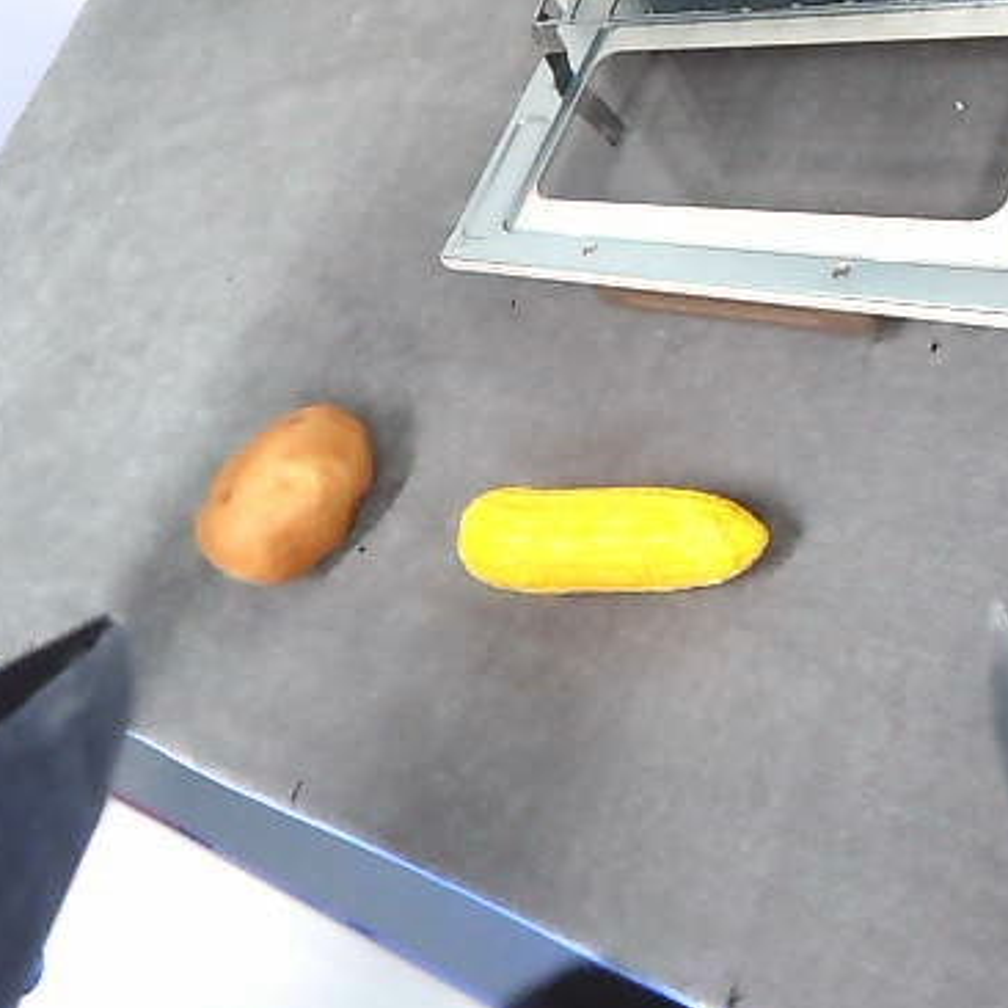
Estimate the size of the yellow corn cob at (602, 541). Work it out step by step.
Real size ≈ 12.8 cm
Opposite edges: (458, 541), (767, 541)
Size in pixels = 767 - 458 = 309 px
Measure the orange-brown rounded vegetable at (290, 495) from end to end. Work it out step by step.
Real size ≈ 9.3 cm
Opposite edges: (218, 568), (363, 424)
Size in pixels = sqrt((363 - 218)^2 + (568 - 424)^2) = 204 px
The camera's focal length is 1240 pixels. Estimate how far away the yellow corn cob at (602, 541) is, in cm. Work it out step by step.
Depth = focal length * real size / size in pixels = 1240 * 12.8 / 309 = 51.4 cm
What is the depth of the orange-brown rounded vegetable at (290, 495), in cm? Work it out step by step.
Depth = focal length * real size / size in pixels = 1240 * 9.3 / 204 = 56.5 cm
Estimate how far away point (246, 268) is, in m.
0.729
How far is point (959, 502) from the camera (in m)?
0.453
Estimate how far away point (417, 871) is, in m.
0.499
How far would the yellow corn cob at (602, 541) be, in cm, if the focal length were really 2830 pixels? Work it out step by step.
Depth = focal length * real size / size in pixels = 2830 * 12.8 / 309 = 117.2 cm
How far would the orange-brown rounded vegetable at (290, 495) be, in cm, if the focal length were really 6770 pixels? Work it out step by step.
Depth = focal length * real size / size in pixels = 6770 * 9.3 / 204 = 308.6 cm
